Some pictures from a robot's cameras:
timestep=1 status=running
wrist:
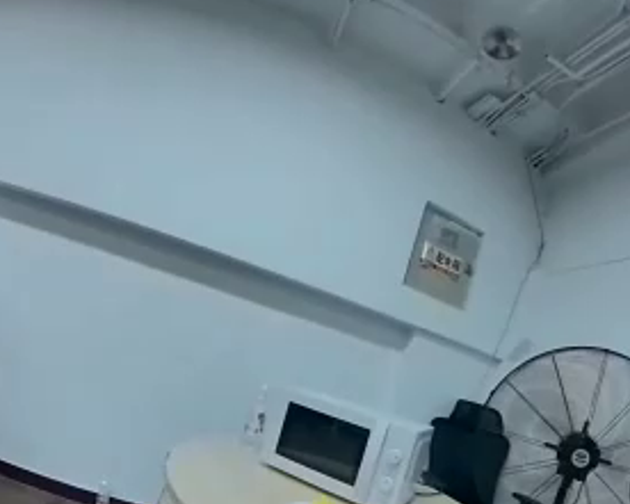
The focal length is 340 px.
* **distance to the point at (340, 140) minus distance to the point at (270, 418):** 1.08 metres
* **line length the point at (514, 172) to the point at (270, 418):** 2.34 metres
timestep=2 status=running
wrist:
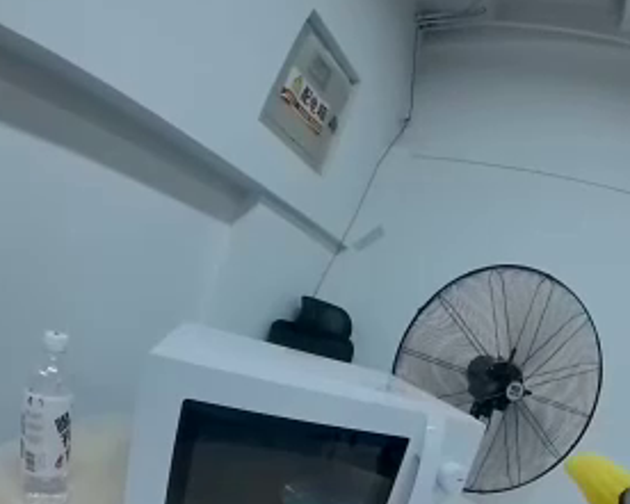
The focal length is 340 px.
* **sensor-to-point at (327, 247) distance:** 1.82 metres
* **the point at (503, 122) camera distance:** 1.77 metres
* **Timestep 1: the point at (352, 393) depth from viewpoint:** 1.83 metres
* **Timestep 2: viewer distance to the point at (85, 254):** 0.99 metres
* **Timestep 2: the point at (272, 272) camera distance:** 1.55 metres
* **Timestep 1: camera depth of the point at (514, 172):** 2.31 metres
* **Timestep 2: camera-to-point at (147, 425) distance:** 0.29 metres
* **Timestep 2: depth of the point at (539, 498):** 0.95 metres
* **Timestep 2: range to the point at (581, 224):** 1.36 metres
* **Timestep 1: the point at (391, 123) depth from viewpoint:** 2.15 metres
